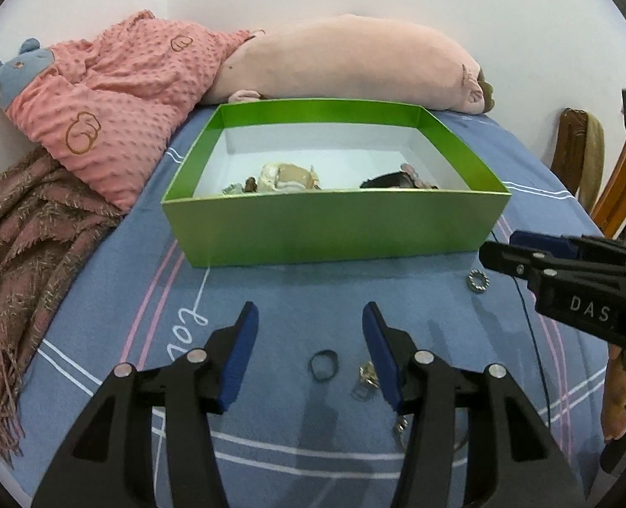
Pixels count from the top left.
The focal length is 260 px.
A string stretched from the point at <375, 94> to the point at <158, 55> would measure 17.2 inches.
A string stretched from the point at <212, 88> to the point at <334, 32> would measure 11.1 inches.
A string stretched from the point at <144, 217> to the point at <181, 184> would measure 4.3 inches.
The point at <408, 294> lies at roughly 7.6 inches from the camera.
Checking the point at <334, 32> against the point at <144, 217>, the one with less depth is the point at <144, 217>.
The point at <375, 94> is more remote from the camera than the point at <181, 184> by 10.5 inches.
